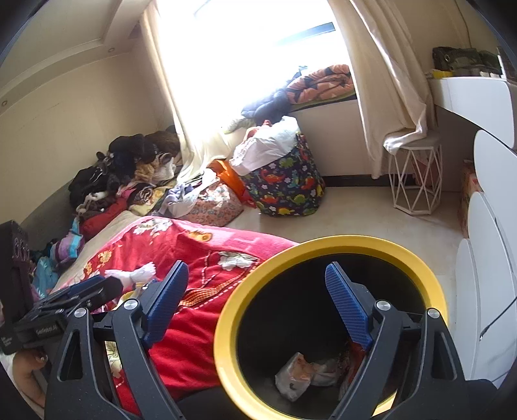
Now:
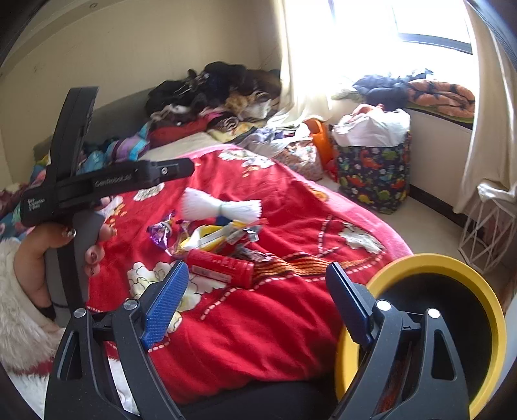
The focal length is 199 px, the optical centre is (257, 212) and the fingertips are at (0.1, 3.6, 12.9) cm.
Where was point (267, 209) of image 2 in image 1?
[166, 265]
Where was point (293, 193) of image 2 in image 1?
[179, 245]
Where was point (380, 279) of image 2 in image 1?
[241, 290]
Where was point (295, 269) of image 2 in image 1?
[185, 303]
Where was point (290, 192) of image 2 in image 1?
[178, 245]
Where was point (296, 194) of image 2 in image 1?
[181, 245]
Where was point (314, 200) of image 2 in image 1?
[196, 244]
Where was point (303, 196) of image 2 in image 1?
[187, 245]
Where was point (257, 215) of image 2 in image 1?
[151, 273]
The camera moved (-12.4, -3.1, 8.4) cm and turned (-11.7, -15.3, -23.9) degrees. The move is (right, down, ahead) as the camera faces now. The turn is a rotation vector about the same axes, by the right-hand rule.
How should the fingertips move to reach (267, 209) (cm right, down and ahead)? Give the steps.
Same point in image 1: (166, 265)
Lens distortion: too large to triangulate
Depth by eye ≈ 36.9 cm
Right of the camera ≈ 1.9 cm
Down from the camera ≈ -0.4 cm
Offset = (right, down, depth) - fingertips = (1.9, -0.4, 36.9) - (0.1, 3.6, 12.9) = (1.8, -4.0, 24.0) cm
Would the fingertips close on that exact spot? no
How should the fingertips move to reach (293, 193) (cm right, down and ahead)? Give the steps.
Same point in image 1: (179, 245)
Lens distortion: too large to triangulate
Depth by eye ≈ 36.8 cm
Right of the camera ≈ 6.8 cm
Down from the camera ≈ -3.6 cm
Offset = (right, down, depth) - fingertips = (6.8, -3.6, 36.8) - (0.1, 3.6, 12.9) = (6.7, -7.2, 23.9) cm
Would the fingertips close on that exact spot? no
